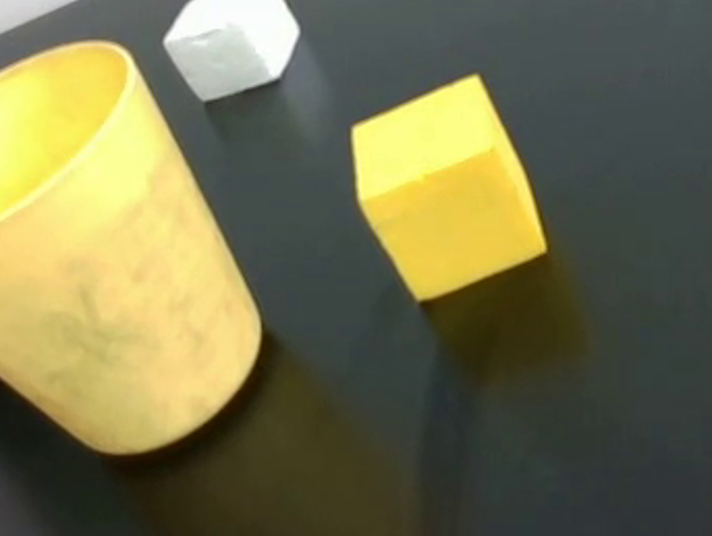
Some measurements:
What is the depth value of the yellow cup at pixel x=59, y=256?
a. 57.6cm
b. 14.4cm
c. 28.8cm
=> c
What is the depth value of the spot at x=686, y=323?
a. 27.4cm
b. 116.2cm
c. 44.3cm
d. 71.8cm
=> a
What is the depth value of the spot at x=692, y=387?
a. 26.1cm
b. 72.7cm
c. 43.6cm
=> a
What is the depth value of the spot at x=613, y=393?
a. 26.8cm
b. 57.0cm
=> a
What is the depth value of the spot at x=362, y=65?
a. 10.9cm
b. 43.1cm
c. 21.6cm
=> b
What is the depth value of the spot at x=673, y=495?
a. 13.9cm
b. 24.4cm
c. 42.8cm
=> b
